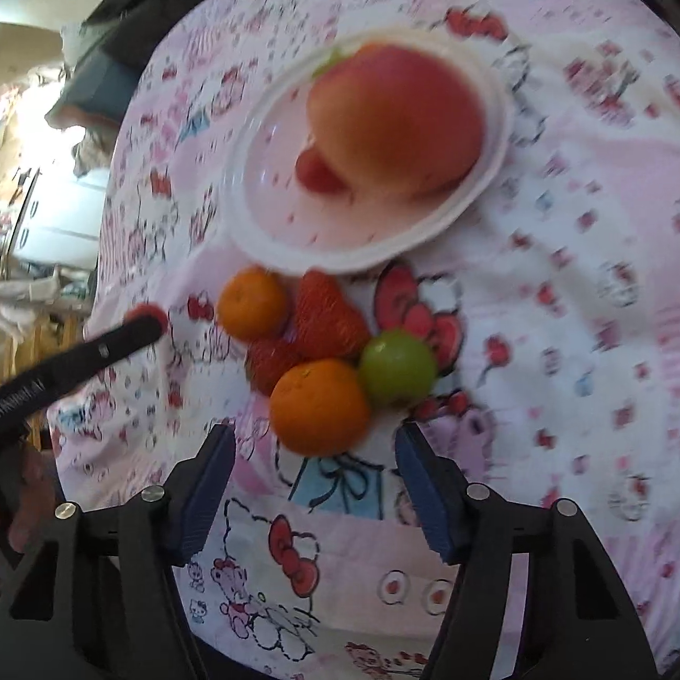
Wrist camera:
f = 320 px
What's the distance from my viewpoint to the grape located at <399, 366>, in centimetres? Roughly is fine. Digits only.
12
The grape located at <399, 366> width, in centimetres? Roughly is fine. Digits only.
3
